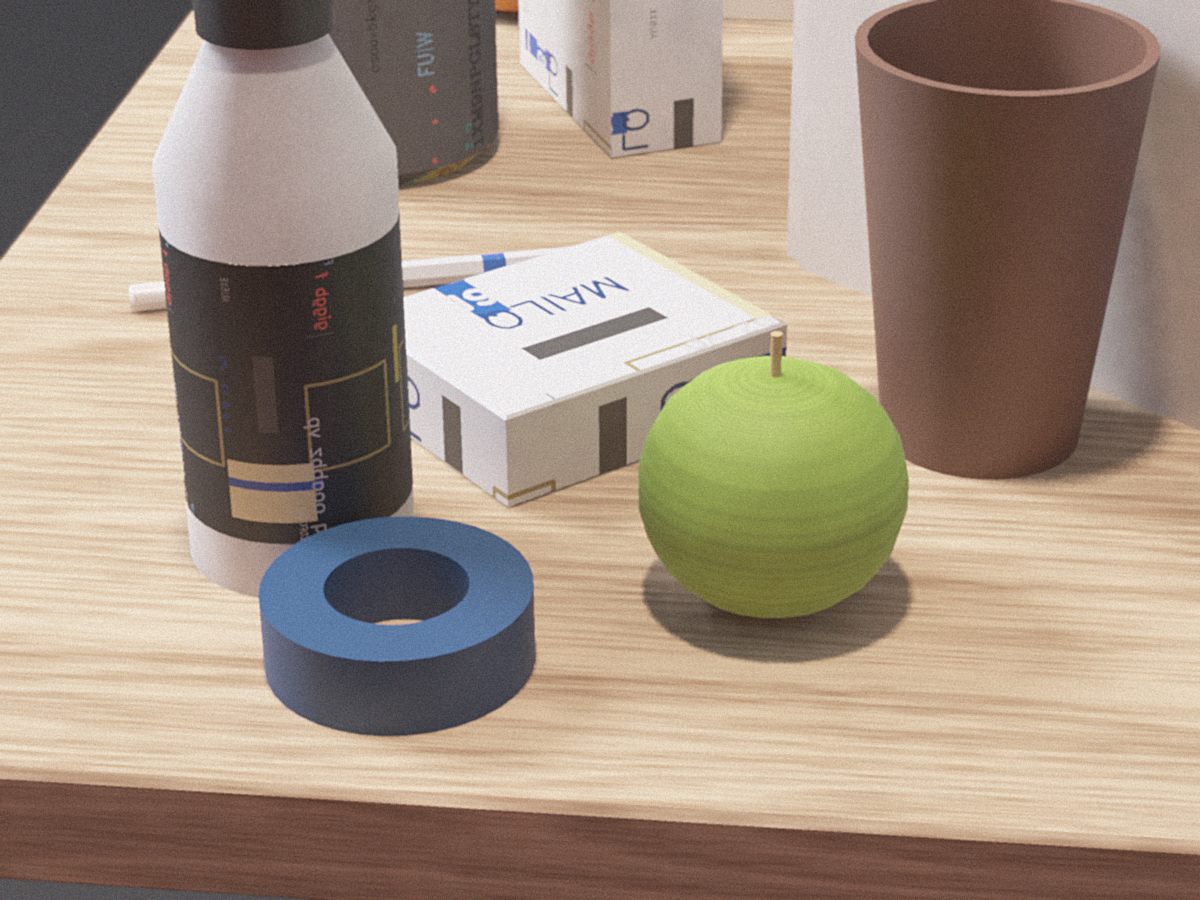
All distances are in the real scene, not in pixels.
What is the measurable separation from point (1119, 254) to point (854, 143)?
0.299 feet

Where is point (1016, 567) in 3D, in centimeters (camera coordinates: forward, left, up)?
(60.5, -9.8, -2.8)

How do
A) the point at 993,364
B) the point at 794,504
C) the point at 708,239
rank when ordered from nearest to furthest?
the point at 794,504, the point at 993,364, the point at 708,239

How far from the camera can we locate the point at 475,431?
633 millimetres

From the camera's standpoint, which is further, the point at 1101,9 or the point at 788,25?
the point at 788,25

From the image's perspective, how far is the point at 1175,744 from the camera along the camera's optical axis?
0.54 meters

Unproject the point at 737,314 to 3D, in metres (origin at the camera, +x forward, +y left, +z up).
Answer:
(0.667, -0.036, 0.035)

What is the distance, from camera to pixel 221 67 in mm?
549

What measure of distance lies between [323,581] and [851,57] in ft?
0.78

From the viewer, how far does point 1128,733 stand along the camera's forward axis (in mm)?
545

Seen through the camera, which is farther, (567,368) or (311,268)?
(567,368)

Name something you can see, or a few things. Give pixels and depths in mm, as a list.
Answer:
- bottle [281,290]: 557 mm

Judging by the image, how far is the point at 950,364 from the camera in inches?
24.62

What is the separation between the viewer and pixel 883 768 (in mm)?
535

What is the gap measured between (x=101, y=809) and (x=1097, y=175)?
0.875 ft

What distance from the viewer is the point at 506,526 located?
24.55 inches

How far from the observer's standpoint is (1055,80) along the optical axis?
0.65 meters

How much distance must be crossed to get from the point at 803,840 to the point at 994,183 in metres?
0.17
